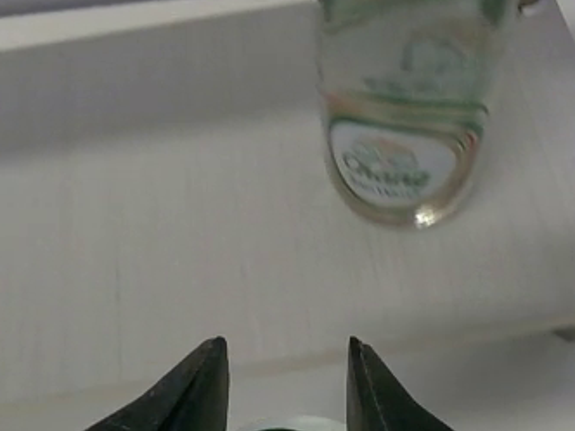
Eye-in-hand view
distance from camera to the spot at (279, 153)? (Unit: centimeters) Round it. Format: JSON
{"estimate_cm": 32}
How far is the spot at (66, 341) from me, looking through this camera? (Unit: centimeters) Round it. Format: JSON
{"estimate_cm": 29}
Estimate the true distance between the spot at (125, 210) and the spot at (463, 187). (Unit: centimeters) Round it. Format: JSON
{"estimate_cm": 15}
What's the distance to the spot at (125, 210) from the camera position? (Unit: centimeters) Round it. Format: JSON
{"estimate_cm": 32}
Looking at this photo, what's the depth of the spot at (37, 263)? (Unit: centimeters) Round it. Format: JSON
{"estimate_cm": 31}
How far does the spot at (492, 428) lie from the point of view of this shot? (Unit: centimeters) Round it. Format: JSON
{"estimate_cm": 31}
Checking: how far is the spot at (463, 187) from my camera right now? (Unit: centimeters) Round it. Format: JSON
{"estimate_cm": 28}
